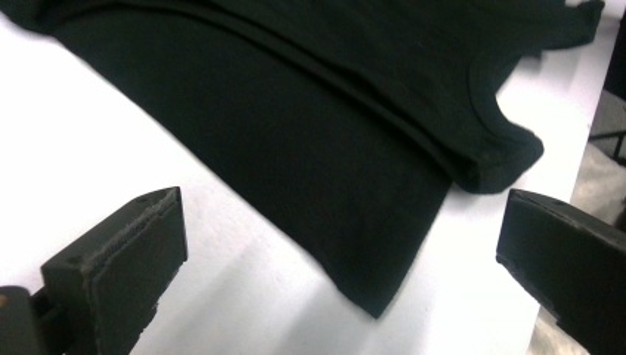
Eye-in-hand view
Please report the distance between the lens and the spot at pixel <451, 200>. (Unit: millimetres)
About 160 mm.
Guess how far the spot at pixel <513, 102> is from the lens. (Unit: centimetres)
About 21.2 cm.
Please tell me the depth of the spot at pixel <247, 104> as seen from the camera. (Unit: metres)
About 0.162 m.
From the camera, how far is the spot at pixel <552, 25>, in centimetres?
About 23.7 cm.
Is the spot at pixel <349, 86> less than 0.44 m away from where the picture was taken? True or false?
True.
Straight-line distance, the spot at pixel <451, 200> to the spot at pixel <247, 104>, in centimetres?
About 11.3 cm.
